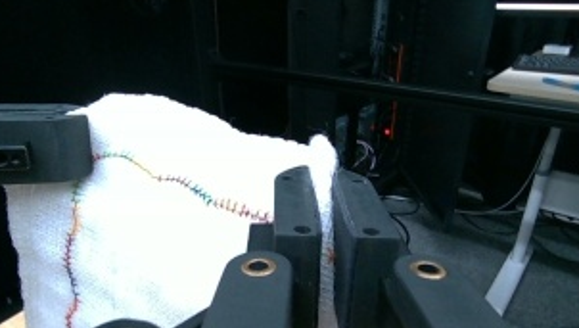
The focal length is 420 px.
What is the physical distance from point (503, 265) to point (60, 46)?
5.172 ft

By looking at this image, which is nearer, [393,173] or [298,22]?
[298,22]

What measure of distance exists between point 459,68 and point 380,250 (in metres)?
1.49

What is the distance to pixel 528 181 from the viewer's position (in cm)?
166.1

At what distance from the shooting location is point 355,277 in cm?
7.7

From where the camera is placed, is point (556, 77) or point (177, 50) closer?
point (556, 77)

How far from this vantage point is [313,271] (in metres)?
0.08

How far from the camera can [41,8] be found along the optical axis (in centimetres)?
102.9

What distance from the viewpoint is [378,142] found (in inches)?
77.37

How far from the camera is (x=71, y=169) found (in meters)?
0.15

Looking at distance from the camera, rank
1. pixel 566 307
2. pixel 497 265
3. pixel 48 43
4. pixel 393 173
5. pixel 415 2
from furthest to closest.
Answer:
pixel 393 173, pixel 415 2, pixel 497 265, pixel 566 307, pixel 48 43

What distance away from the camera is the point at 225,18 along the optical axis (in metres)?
1.39

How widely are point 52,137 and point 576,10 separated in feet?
4.81

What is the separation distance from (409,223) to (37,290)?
1.80 m

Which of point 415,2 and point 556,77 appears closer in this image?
point 556,77

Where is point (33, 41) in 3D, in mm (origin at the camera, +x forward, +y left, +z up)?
(1029, 628, 300)

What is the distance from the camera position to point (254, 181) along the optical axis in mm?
135

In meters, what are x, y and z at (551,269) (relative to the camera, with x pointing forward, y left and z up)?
(1.511, -0.962, -0.388)

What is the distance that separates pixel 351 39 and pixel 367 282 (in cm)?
186.5

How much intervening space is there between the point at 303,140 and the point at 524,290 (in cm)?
93.7

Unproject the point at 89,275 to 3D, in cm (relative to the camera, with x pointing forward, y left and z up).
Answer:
(15.3, 7.5, -4.2)

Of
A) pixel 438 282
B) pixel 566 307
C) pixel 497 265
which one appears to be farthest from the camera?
pixel 497 265

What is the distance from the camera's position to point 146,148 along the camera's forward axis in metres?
0.16
